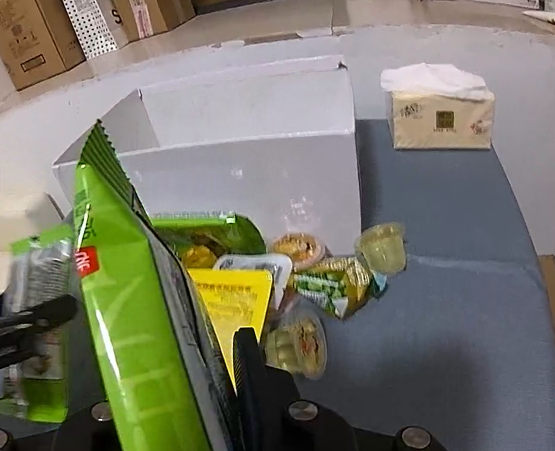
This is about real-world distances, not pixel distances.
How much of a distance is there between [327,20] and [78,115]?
52.5cm

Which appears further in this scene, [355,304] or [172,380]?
[355,304]

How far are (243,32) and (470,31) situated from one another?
381 millimetres

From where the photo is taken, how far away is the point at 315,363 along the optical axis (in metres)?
0.236

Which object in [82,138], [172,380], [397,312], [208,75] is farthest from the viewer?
[208,75]

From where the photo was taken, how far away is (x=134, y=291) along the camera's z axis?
0.214 ft

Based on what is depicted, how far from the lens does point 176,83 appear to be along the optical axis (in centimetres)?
45.3

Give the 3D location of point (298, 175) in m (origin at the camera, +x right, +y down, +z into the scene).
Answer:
(0.017, -0.038, 0.281)

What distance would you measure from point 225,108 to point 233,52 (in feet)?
0.495

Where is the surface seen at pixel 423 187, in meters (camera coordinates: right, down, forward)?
(0.160, -0.042, 0.382)

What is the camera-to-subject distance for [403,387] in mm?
226

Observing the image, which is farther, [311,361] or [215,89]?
[215,89]

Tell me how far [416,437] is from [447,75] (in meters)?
0.414

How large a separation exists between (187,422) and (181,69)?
0.617m

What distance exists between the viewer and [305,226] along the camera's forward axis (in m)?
0.314

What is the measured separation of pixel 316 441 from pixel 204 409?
0.025 m

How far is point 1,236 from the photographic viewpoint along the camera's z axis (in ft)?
2.815

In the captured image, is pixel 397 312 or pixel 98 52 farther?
pixel 98 52

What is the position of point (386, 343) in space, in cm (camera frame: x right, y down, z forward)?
(8.2, 8.3, 25.4)

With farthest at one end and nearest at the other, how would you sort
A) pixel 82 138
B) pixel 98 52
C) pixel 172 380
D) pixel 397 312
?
pixel 98 52
pixel 82 138
pixel 397 312
pixel 172 380

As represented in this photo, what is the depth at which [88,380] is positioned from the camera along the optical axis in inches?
9.46

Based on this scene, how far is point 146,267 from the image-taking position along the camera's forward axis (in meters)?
0.068

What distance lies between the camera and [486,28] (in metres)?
0.444
